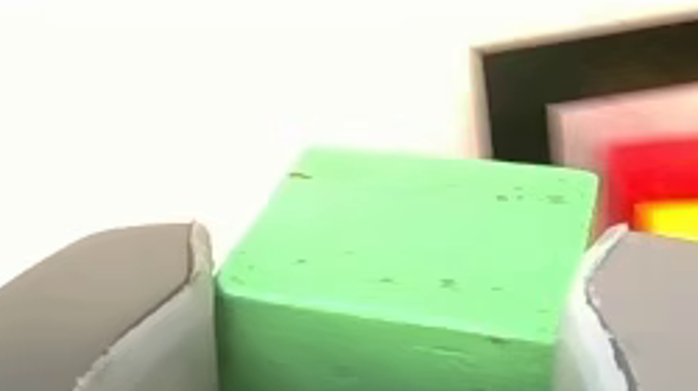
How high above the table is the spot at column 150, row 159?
0.0 cm
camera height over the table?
28.3 cm
